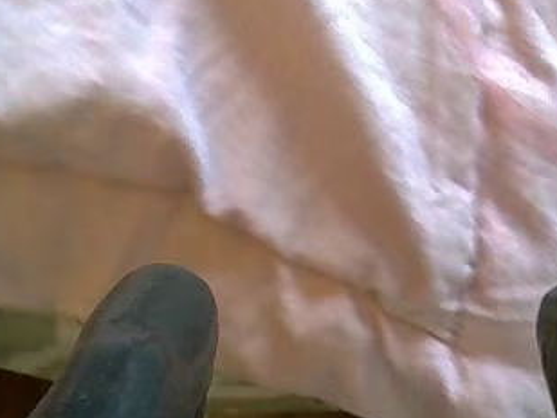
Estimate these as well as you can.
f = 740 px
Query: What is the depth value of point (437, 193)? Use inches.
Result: About 8.0in
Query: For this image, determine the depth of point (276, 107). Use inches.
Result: About 8.1in
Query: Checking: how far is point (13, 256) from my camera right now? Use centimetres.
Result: About 22.1cm
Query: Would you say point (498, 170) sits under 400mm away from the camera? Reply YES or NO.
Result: YES
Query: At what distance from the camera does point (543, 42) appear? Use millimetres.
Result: About 207mm
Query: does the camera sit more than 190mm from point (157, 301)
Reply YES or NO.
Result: NO
